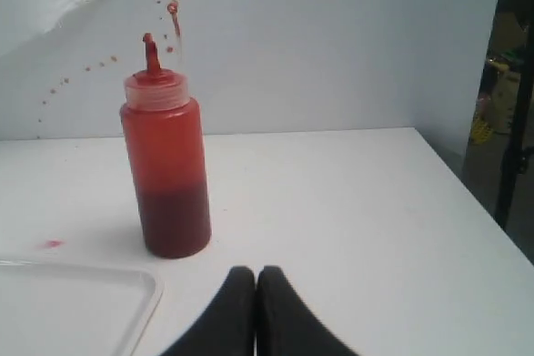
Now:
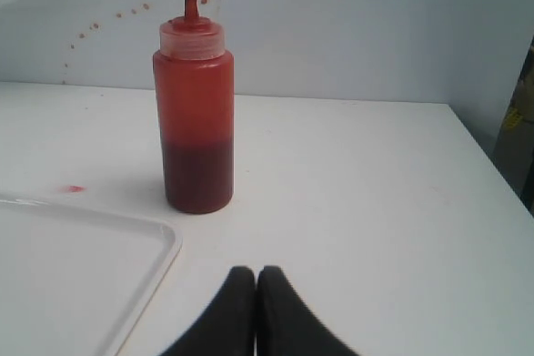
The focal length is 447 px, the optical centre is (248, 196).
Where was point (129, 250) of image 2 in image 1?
[110, 302]
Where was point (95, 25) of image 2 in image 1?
[66, 80]
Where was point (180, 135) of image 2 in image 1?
[153, 182]
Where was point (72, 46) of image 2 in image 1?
[44, 102]
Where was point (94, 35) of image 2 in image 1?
[65, 89]
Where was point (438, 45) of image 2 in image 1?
[398, 73]
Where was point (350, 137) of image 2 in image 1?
[323, 167]
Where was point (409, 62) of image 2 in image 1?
[372, 90]
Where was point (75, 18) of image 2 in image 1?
[46, 75]
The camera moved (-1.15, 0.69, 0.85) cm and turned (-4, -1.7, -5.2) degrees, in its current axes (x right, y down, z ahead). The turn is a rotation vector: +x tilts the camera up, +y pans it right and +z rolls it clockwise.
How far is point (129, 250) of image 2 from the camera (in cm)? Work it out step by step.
Same point in image 1: (110, 302)
Lens distortion: small
Without the rotation = (110, 302) rotated by (4, 1.7, 5.2) degrees = (119, 257)
Parallax in x = 119 − 129 = -10 px
Pixels from centre = 119 − 248 = -129 px
Depth = (focal length × move right − pixels from centre × move ahead) ÷ parallax = (447 × (-1.15) − (-129) × 0.85) ÷ (-10) = (-514.05 − (-109.65)) ÷ (-10) = -404.4 ÷ (-10) = 40.4 cm
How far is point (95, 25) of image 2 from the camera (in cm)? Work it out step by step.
Same point in image 1: (66, 80)
Lens distortion: small
Without the rotation = (66, 80) rotated by (4, 1.7, 5.2) degrees = (90, 32)
Parallax in y = 32 − 25 = 7 px, too small to triangulate
Depth ≈ 67.5 cm
